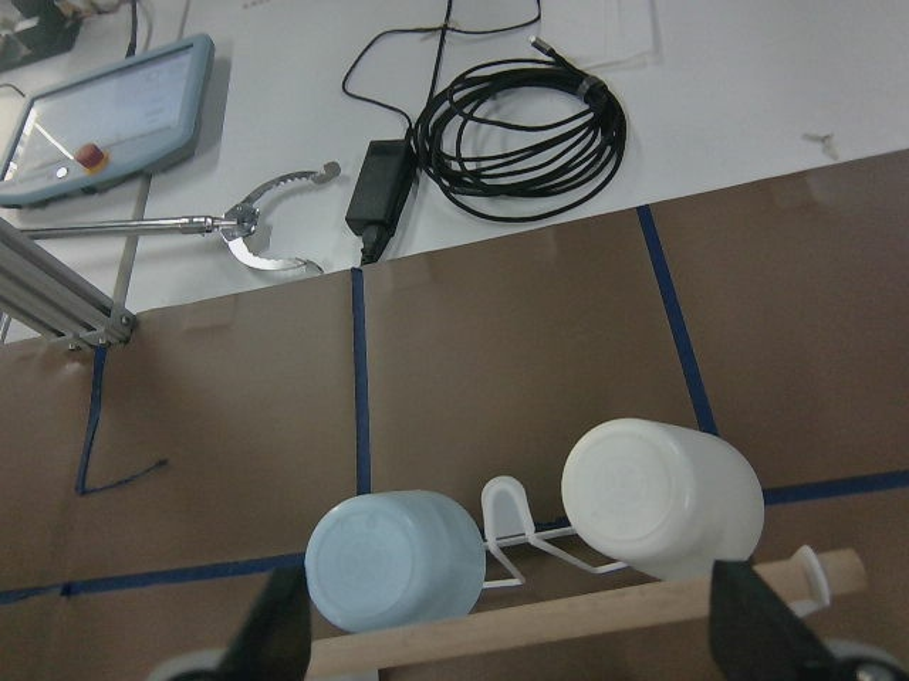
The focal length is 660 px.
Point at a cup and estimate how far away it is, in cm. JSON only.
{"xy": [663, 497], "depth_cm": 26.2}
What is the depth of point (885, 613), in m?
0.35
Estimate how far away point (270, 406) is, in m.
0.52
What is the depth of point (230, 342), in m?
0.56
